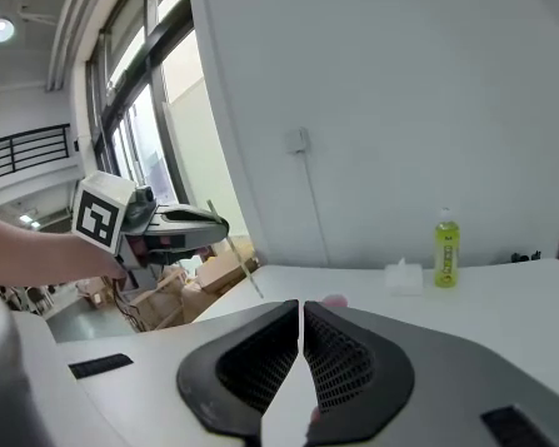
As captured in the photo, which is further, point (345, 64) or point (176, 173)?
point (176, 173)

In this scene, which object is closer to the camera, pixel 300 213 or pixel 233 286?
pixel 300 213

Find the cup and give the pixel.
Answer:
(333, 302)

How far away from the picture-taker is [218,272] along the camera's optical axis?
0.852 metres

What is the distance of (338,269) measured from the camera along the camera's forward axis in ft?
2.192

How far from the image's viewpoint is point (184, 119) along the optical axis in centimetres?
129.0

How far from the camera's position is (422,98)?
406 mm

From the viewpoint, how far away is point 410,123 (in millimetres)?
453

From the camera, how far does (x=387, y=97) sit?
457 mm

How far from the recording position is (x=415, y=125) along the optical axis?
1.469 ft

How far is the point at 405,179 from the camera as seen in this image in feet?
1.717

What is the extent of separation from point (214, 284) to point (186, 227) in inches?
25.73

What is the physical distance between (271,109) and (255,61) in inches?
8.64

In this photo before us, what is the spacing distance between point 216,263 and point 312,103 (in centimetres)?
80.5

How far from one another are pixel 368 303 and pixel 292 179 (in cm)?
50.9

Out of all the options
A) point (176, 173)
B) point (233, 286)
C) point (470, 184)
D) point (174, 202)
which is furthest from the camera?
point (174, 202)

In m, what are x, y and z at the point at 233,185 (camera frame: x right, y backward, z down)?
(-0.216, -0.858, -0.171)

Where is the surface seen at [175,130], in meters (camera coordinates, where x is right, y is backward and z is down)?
(-0.881, -1.388, -0.749)
